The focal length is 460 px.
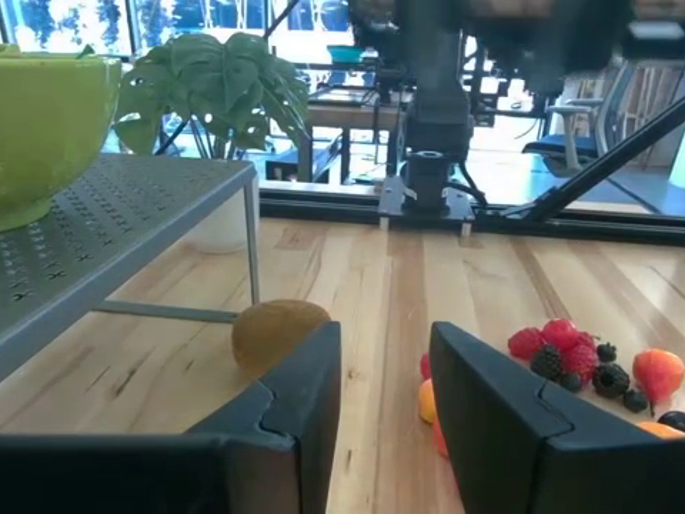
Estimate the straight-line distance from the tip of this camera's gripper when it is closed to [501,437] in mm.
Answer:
43

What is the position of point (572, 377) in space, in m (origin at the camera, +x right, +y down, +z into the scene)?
(0.165, 0.086, 0.325)

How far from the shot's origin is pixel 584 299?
0.449 meters

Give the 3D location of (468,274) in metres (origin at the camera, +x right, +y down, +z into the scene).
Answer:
(0.136, 0.019, 0.493)

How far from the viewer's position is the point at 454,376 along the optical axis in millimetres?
87

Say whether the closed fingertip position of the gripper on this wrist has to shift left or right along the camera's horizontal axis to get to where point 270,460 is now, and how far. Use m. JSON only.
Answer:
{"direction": "left", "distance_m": 0.019}

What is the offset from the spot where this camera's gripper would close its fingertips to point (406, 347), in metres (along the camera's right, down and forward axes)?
(0.038, 0.052, 0.258)

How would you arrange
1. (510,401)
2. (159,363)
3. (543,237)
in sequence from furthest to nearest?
(543,237) → (159,363) → (510,401)

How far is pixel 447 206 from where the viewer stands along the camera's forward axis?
0.608 meters

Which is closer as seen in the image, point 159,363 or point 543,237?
point 159,363

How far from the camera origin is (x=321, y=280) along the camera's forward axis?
1.545 feet

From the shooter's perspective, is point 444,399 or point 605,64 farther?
point 605,64

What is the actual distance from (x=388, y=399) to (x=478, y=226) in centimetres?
36.5

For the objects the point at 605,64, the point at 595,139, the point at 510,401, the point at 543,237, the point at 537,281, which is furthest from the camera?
the point at 595,139

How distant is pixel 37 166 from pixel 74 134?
0.020 metres

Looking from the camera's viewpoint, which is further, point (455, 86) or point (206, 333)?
point (455, 86)

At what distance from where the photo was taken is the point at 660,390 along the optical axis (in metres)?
0.310

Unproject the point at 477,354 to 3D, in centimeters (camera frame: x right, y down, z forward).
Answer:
(2.5, 1.8, 8.5)

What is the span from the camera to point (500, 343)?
0.374 m

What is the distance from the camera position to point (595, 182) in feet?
1.894

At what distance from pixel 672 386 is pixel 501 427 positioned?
32.2cm

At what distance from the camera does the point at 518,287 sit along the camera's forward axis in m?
0.468

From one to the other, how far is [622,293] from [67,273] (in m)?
0.483

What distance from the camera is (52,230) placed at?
0.694 feet

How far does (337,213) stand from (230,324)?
0.931ft

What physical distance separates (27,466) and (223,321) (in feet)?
1.217

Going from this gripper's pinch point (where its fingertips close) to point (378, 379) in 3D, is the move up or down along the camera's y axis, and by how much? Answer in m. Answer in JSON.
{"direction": "down", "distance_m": 0.067}
